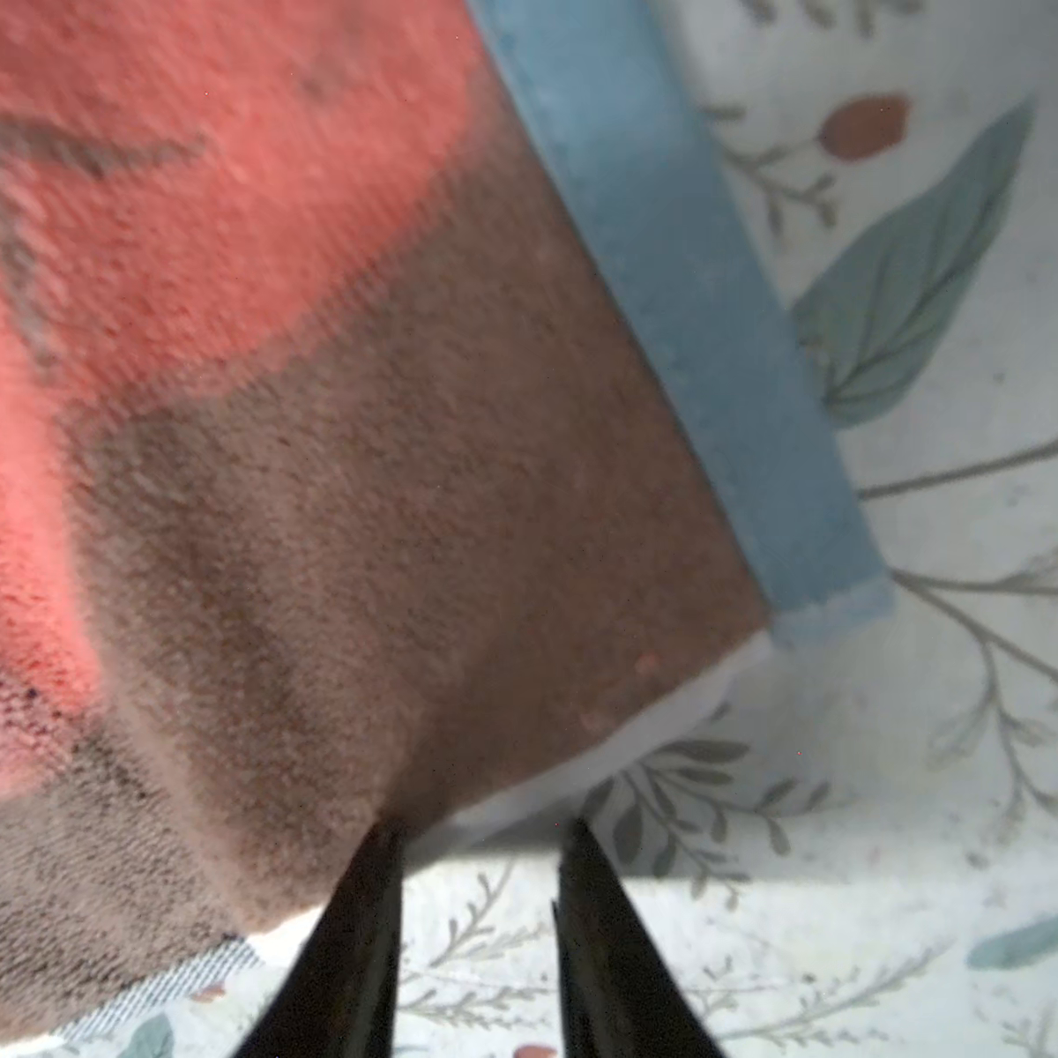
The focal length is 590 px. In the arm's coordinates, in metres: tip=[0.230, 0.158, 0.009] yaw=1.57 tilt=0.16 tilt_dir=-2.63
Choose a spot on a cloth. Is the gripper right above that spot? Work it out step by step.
Cloth: at (198, 523)
Spot straight below the gripper: (477, 850)
Offset right in the picture: about -0.035 m
Offset up in the picture: about 0.053 m
Picture right, in the arm's axes = (cos(yaw), sin(yaw)) = (cos(1.57), sin(1.57)) = (0.001, 1.000)
Picture up, in the arm's axes = (-sin(yaw), cos(yaw)) = (-1.000, 0.001)
Move = offset right * picture right + offset up * picture up = -0.035 * (0.001, 1.000) + 0.053 * (-1.000, 0.001) = (-0.053, -0.035) m
Target = tip + move = (0.230, 0.158) + (-0.053, -0.035) = (0.177, 0.123) m
Distance to move = sqrt((-0.053)^2 + (-0.035)^2) = 0.064 m
Lined up (within 0.02 m)? 0.064 >= 0.02, so no
